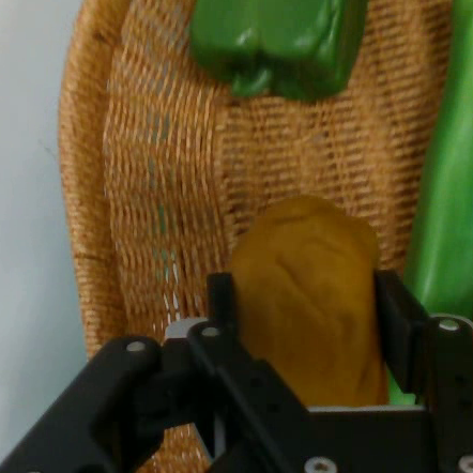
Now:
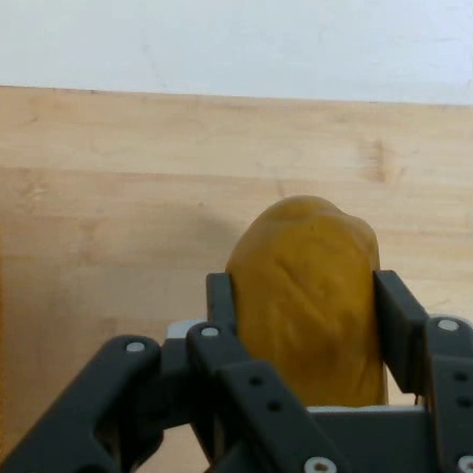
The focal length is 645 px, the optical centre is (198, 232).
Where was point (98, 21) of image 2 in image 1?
out of view
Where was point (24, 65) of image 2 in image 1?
out of view
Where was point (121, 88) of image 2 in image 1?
out of view
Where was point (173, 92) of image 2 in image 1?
out of view
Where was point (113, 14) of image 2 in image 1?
out of view
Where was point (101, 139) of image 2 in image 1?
out of view
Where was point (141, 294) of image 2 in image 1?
out of view
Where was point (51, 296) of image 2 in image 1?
out of view
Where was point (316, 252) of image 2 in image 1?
moved
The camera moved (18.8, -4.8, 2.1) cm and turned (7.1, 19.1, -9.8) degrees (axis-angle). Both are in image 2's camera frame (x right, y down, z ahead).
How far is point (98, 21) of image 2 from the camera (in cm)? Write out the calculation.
Match in image 1: out of view, so can't triangulate
Estimated depth ≈ 33.3 cm
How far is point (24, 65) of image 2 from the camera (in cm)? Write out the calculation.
Match in image 1: out of view, so can't triangulate
Estimated depth ≈ 32.6 cm
